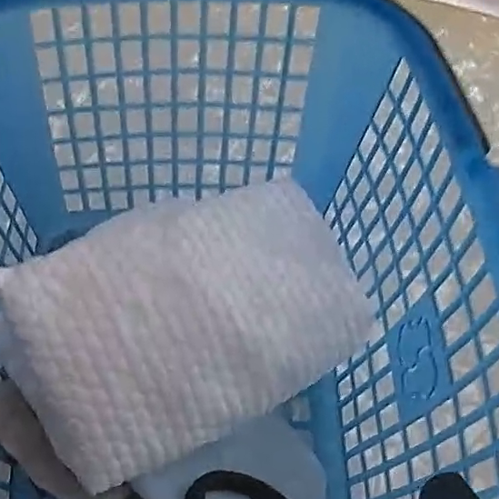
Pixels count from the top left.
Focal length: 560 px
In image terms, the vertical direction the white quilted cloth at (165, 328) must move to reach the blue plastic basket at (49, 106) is up.
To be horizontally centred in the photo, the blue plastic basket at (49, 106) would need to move right.
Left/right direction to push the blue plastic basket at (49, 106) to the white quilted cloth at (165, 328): right.
